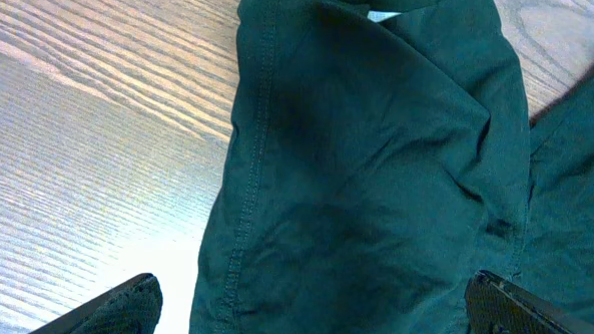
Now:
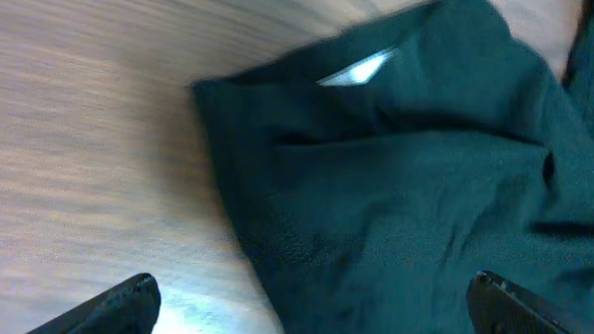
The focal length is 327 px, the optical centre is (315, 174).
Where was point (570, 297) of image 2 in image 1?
[575, 255]
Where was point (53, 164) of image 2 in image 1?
[227, 56]
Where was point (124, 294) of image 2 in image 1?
on the gripper
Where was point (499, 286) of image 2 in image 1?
on the gripper
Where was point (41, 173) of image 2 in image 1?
[220, 60]
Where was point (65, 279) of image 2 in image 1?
[221, 128]
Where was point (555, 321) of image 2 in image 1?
on the gripper
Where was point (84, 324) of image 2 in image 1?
on the gripper
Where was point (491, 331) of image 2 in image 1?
on the gripper
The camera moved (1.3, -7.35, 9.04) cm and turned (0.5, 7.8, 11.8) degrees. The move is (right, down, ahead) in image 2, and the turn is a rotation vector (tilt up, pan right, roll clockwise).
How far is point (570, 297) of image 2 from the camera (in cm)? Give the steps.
Match in image 1: (575, 255)
Lens distortion: small
With the camera's turn undone = (575, 255) rotated by (-0.5, -7.8, -11.8) degrees = (519, 205)
Parallax in y = 205 - 297 = -92 px
Pixels from centre = 205 - 174 = 31 px
Depth = (focal length × move down - pixels from centre × move ahead) / parallax = (327 × (-7.35) - 31 × 9.04) / (-92) = (-2403.45 - 280.24) / (-92) = -2683.69 / (-92) = 29.2 cm
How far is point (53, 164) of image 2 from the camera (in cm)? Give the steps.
Match in image 1: (227, 56)
Lens distortion: small
With the camera's turn undone = (227, 56) rotated by (-0.5, -7.8, -11.8) degrees = (154, 79)
Parallax in x = 154 - 53 = 101 px
Pixels from centre = 154 - 315 = -161 px
Depth = (focal length × move right - pixels from centre × move ahead) / parallax = (327 × 1.3 - (-161) × 9.04) / 101 = (425.1 - (-1455.44)) / 101 = 1880.54 / 101 = 18.6 cm
